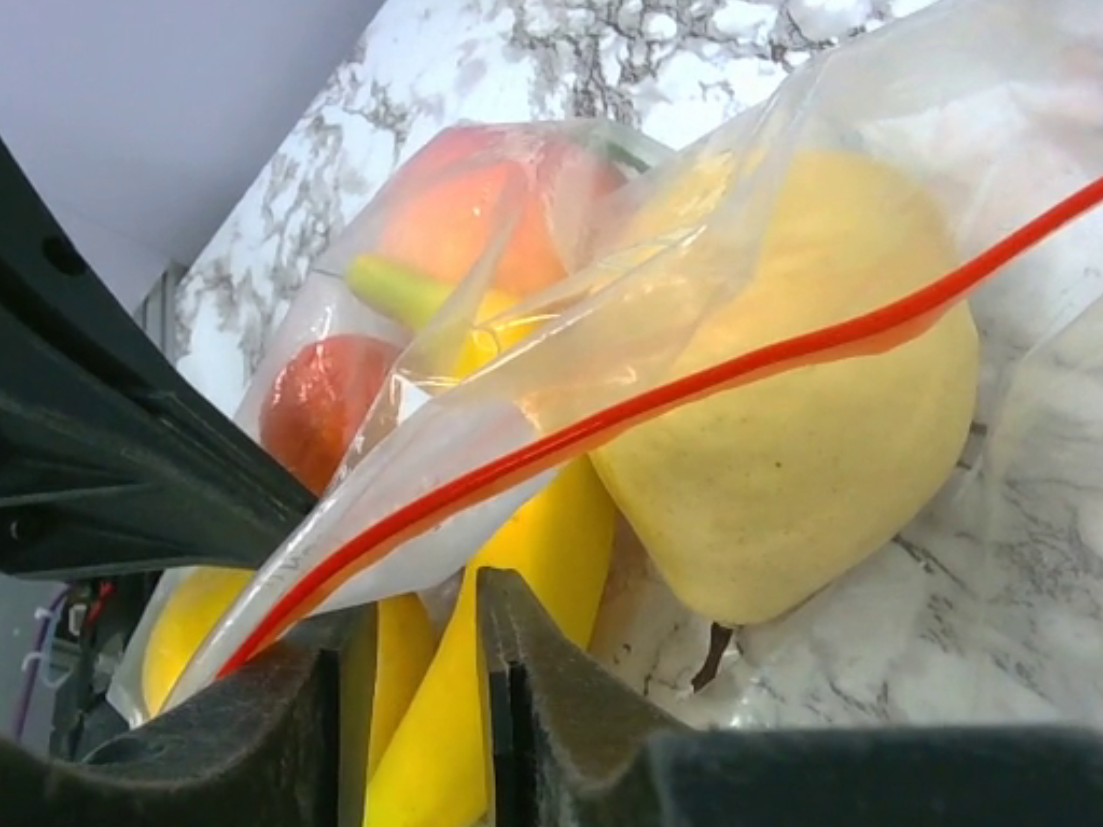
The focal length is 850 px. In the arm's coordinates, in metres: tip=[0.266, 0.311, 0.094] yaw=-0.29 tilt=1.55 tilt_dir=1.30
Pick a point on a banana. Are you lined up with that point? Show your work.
Banana: pixel (425, 793)
Where the gripper would land if lowered vertically: (677, 705)
Gap right in the image ≈ -0.052 m
Gap up in the image ≈ -0.014 m
Image right, in the arm's axes = (cos(yaw), sin(yaw)) = (cos(-0.29), sin(-0.29)) = (0.958, -0.286)
Image up, in the arm's axes = (-sin(yaw), cos(yaw)) = (0.286, 0.958)
Move = gap right · image right + gap up · image up = -0.052 · (0.958, -0.286) + (-0.014) · (0.286, 0.958) = (-0.054, 0.001) m
Target = tip + move = (0.266, 0.311) + (-0.054, 0.001) = (0.212, 0.312) m
Distance to move = √((-0.054)² + 0.001²) = 0.054 m
Lined up (within 0.02 m)? 0.054 ≥ 0.02, so no
